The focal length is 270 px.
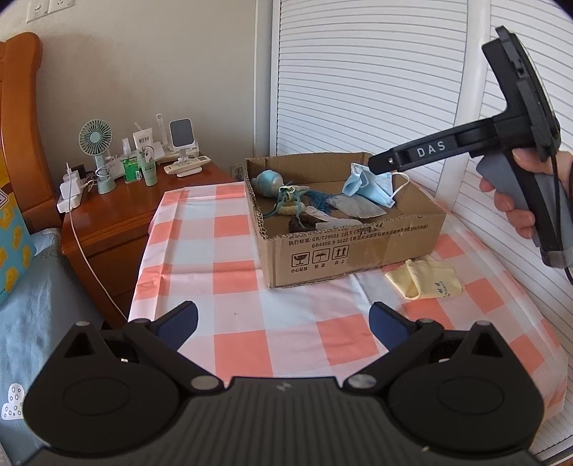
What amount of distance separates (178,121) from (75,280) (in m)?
0.512

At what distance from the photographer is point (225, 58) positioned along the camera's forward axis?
807 mm

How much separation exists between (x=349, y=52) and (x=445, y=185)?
1.494ft

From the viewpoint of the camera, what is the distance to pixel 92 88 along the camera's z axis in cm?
59.0

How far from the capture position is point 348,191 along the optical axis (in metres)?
0.407

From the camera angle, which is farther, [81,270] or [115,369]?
[81,270]

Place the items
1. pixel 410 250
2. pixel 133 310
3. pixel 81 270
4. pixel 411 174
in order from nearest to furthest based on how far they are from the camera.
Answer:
pixel 133 310 < pixel 410 250 < pixel 81 270 < pixel 411 174

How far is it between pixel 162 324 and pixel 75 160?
0.931 meters

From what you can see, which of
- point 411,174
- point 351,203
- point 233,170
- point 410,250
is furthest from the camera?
point 233,170

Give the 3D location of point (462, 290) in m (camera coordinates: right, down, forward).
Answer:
(0.252, 0.070, 0.308)

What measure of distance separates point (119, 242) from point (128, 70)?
0.590m

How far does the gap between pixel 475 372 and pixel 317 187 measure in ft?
1.554

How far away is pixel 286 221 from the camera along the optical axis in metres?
0.396

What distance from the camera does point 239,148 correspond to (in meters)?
1.066

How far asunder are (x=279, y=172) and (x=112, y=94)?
678mm

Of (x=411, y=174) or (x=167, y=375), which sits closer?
(x=167, y=375)

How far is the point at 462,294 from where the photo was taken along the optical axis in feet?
0.994

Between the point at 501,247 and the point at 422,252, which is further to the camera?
the point at 501,247

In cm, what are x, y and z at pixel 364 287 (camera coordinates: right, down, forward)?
(10.2, 5.9, 32.1)

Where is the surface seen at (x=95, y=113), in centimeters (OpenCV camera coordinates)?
(-61.9, -42.2, 64.6)

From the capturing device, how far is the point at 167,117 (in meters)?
0.821

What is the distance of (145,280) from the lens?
32.0 centimetres

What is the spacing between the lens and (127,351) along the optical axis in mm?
80
